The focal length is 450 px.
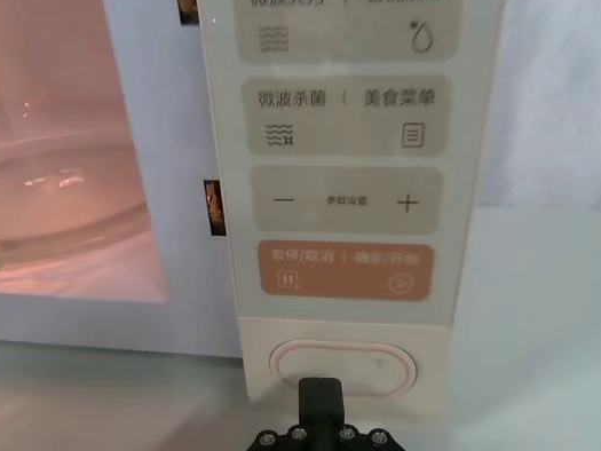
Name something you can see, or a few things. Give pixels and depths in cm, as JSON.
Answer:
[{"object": "wide oval cream button", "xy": [341, 366], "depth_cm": 17.7}]

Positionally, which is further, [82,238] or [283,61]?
[82,238]

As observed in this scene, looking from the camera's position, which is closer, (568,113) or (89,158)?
(89,158)

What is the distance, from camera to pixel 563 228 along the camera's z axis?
0.351 meters

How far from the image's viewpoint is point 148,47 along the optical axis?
0.136 m

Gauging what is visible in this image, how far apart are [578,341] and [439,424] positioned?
0.335ft

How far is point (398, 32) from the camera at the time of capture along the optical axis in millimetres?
117

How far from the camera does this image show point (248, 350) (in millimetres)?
180

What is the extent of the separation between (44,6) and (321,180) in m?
0.409

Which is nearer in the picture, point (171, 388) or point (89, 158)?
point (171, 388)

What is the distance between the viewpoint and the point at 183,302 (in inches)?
7.74

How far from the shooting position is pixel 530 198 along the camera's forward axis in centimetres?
48.4

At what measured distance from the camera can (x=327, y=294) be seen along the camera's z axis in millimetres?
160

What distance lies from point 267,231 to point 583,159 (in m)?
0.432

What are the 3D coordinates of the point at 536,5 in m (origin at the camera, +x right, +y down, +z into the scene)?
(0.211, -0.197, 0.406)

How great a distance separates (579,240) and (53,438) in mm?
357

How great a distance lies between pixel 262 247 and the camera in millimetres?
155

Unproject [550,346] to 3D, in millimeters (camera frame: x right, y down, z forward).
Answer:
(135, 65, 242)
